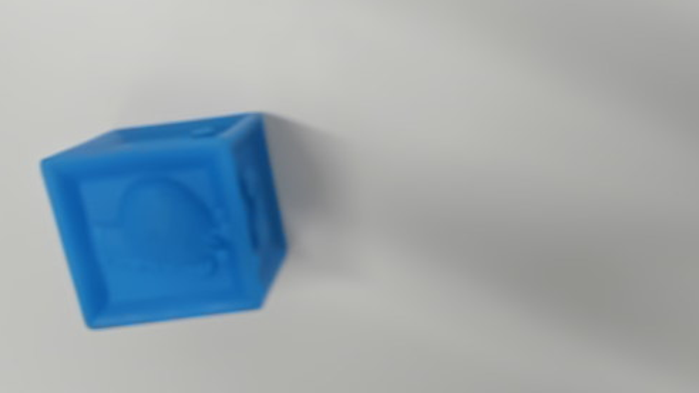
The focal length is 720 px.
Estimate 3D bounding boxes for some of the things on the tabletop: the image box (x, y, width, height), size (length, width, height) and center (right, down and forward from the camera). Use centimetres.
blue cube block: [41, 114, 245, 214]; [5.5, 5.4, 5.2]; [-5.4, 0.5, 23.9] cm

